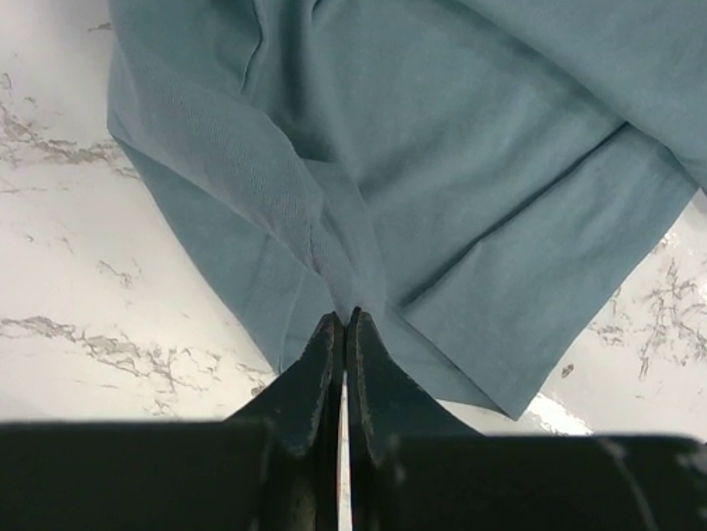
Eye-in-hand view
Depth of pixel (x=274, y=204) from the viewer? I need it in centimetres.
17.3 cm
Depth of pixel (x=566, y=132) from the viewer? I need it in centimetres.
28.0 cm
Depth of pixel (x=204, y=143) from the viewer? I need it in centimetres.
17.9 cm
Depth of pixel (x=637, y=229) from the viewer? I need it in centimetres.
30.9 cm
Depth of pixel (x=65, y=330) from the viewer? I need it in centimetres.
28.3 cm
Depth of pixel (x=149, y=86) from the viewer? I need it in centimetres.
18.0 cm
